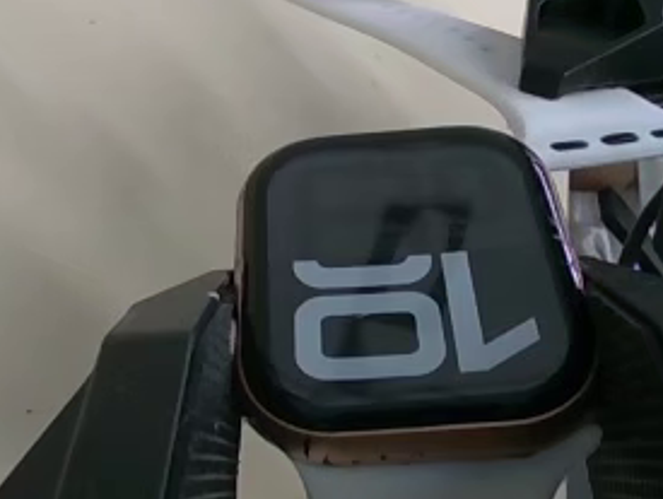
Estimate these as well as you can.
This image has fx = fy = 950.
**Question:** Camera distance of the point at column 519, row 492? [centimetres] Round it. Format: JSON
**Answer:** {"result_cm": 9}

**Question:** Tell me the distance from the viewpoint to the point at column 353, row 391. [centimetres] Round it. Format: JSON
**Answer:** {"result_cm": 9}

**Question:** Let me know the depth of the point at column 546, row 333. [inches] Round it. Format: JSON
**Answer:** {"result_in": 3}

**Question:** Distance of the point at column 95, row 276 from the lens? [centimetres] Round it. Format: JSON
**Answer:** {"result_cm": 19}

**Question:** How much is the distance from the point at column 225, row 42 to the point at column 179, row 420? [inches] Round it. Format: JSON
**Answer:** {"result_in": 9}

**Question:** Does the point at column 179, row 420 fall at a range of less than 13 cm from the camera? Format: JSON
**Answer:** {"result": true}

